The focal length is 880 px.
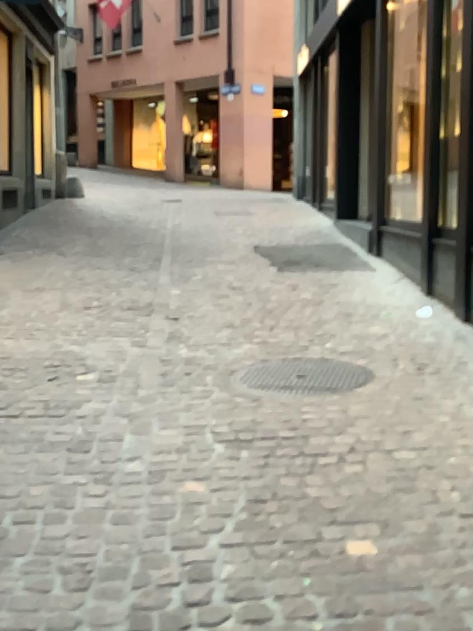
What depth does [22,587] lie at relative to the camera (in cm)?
253

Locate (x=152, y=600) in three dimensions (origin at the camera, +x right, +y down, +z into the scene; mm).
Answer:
(-223, 765, 2460)

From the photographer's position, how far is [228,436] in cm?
370

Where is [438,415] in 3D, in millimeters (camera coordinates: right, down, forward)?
(887, 439, 3869)

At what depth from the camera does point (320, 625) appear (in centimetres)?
230

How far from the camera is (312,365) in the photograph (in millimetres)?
4694

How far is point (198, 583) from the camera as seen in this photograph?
254cm

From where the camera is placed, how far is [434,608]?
7.74 feet

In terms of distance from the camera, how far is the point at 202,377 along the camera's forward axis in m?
4.52

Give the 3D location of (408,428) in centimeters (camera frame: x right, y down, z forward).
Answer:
(73, 48, 374)

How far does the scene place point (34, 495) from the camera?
312 centimetres

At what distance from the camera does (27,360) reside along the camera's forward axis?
4763 millimetres
